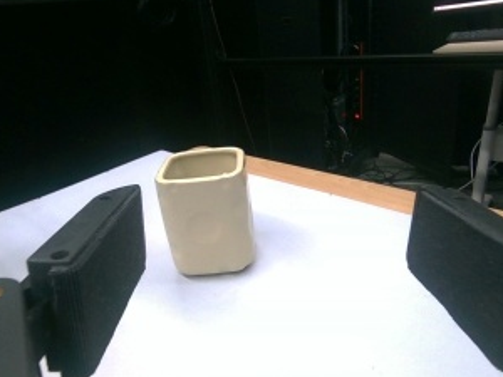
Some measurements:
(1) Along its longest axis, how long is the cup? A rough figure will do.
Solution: approx. 13 centimetres
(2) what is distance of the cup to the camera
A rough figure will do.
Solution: approx. 33 centimetres
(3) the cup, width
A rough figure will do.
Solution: approx. 8 centimetres
